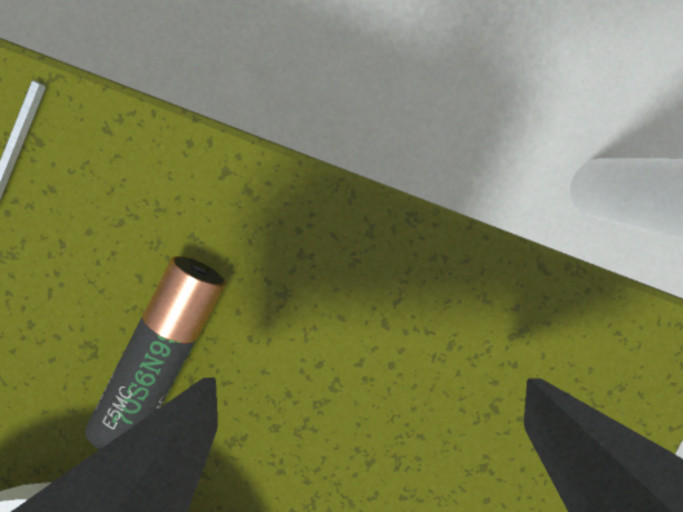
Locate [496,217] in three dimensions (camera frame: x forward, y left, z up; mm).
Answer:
(883, -240, 59)

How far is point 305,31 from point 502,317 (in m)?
0.750

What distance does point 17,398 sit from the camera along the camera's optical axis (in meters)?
0.196

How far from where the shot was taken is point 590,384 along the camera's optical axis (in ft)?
0.627

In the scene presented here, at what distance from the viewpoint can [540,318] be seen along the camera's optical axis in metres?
0.188

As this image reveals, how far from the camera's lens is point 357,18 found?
83.9cm

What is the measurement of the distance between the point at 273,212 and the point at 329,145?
0.704m

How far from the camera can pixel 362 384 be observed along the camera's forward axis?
0.633 feet

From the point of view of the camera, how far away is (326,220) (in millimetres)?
184

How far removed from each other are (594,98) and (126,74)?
69.7cm

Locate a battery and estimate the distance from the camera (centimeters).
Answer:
(157, 348), 17.3 centimeters

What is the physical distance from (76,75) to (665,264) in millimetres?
928

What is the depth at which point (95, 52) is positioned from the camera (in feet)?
2.806

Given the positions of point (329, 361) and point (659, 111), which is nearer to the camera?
point (329, 361)

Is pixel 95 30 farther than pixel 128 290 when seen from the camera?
Yes

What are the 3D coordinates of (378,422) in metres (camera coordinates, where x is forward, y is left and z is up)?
(0.195, -0.013, -0.057)

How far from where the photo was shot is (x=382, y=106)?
859 mm
